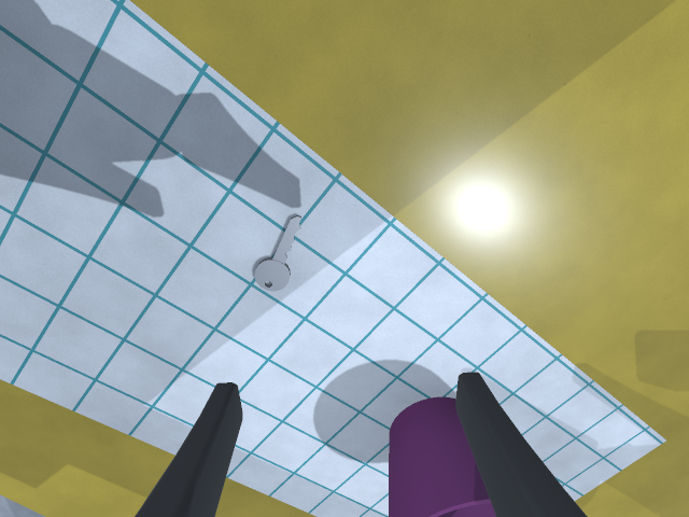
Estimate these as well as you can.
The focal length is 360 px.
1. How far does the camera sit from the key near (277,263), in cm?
19.1cm
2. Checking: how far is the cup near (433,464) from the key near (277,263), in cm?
13.5cm
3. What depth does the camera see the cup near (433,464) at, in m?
0.193m
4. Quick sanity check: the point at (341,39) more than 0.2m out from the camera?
no
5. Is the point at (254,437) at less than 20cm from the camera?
no
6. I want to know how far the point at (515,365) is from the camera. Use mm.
235mm
